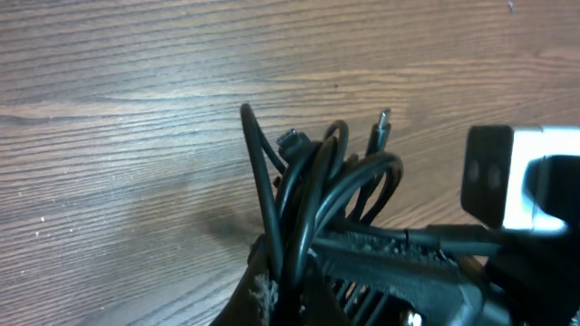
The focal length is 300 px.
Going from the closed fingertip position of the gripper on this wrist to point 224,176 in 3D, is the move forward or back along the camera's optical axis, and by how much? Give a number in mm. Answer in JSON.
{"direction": "forward", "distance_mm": 167}

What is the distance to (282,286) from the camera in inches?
3.13

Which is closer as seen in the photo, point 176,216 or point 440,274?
point 440,274

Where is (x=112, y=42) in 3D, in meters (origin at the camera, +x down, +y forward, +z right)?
(-0.097, 0.234, -0.143)

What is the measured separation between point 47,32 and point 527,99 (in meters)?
0.576

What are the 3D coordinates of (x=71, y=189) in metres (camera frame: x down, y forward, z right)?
(0.020, 0.219, -0.165)

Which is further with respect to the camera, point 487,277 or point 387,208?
point 387,208

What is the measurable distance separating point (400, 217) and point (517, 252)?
0.225 m

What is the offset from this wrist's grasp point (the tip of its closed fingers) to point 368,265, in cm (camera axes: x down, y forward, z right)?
(0.3, 1.0, 2.9)

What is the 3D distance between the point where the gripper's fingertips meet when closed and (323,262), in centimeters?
2.0

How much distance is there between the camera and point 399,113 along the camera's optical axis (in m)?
0.340

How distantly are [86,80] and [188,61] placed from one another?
79mm

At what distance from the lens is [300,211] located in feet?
0.296

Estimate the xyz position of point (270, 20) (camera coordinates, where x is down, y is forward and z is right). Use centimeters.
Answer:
(-14.0, 28.6, -2.0)

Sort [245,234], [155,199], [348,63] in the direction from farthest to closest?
[348,63] → [245,234] → [155,199]

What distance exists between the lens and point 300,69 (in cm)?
29.5

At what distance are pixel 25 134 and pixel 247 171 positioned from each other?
166 mm

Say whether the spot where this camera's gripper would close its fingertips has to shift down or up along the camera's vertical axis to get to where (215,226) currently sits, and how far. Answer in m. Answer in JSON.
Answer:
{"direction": "down", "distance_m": 0.022}

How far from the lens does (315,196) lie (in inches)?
3.67

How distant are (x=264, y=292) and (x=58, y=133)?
9.06 inches

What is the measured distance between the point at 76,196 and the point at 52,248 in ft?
0.131

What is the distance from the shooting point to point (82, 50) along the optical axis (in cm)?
22.6

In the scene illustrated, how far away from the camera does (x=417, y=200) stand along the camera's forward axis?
345mm

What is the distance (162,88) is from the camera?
0.246m

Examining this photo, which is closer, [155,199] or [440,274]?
[440,274]

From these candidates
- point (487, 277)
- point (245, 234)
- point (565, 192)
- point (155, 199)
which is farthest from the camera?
point (245, 234)

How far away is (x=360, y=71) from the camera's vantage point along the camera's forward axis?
1.058ft
